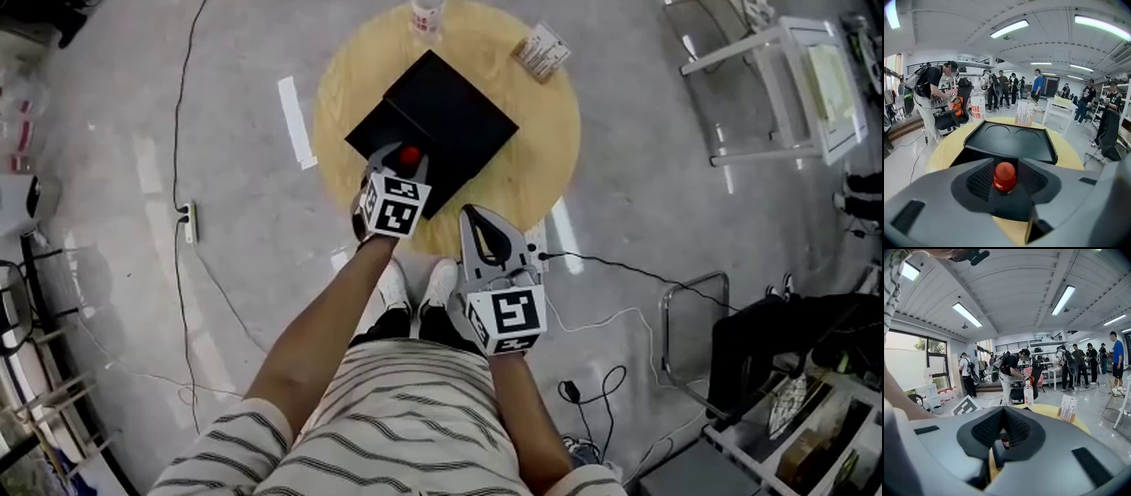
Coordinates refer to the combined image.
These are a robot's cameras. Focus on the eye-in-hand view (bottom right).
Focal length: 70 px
| camera depth of the small card stand at <1068, 408> | 0.3 meters |
| camera depth of the spot at pixel <1061, 388> | 2.3 meters |
| camera depth of the spot at pixel <989, 336> | 3.4 meters |
| camera depth of the spot at pixel <1031, 311> | 2.1 meters |
| camera depth of the spot at pixel <968, 391> | 2.5 meters |
| camera depth of the spot at pixel <943, 362> | 2.6 meters |
